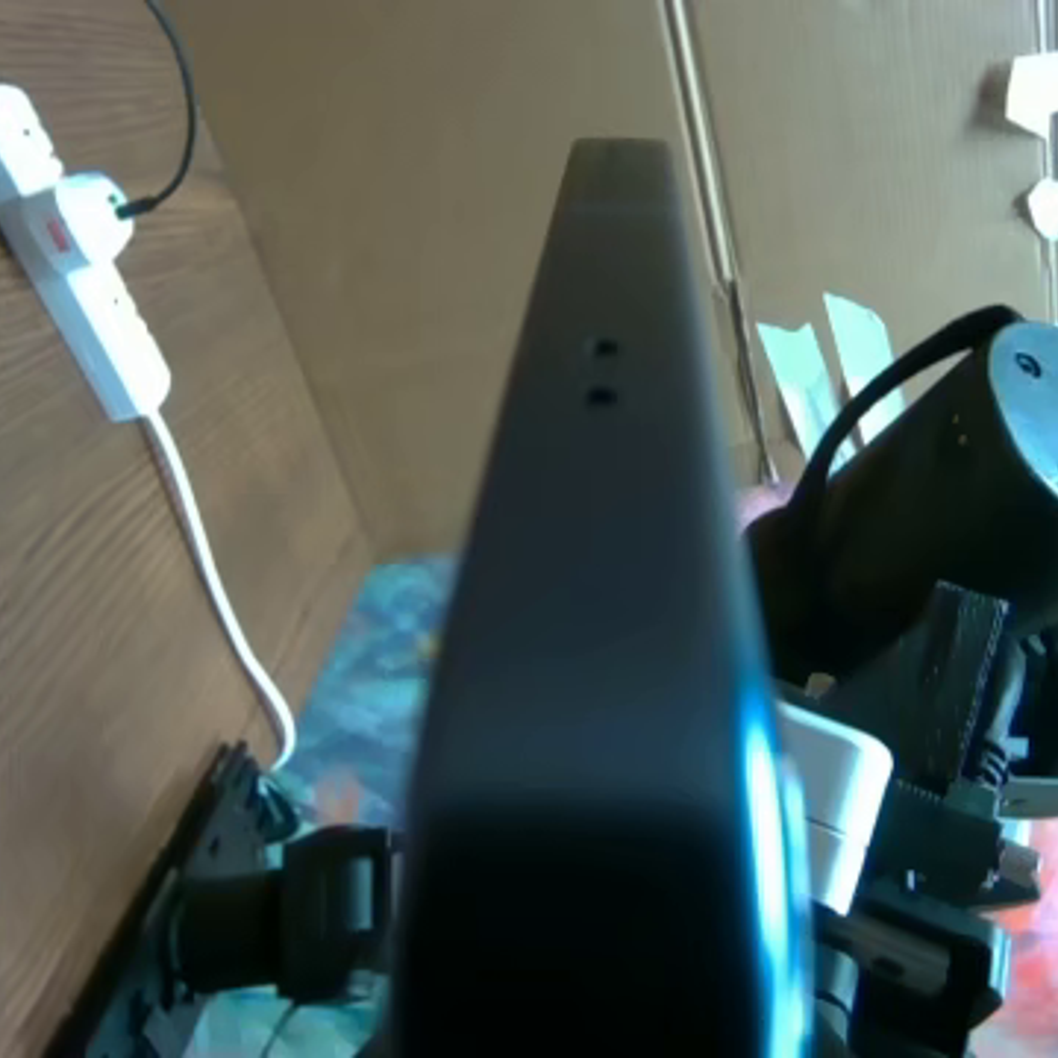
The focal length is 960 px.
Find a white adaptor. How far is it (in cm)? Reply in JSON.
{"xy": [57, 210], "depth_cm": 54.9}
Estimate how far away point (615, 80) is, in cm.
85.3
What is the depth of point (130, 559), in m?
0.621
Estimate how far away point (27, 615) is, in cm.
52.1
